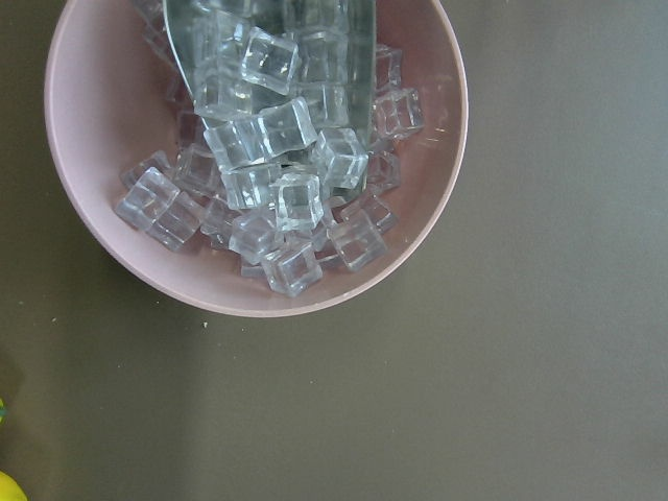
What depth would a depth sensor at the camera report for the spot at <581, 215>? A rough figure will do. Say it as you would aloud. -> thirty-five centimetres
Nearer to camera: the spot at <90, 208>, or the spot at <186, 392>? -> the spot at <90, 208>
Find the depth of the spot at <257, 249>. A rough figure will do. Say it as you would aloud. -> twenty-six centimetres
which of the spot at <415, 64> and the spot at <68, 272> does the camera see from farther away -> the spot at <68, 272>
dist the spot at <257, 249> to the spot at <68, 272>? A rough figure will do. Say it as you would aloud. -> fifteen centimetres
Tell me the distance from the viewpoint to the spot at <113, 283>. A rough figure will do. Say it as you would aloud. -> thirty-three centimetres
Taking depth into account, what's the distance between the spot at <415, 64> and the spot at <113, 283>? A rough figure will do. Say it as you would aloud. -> twenty-four centimetres
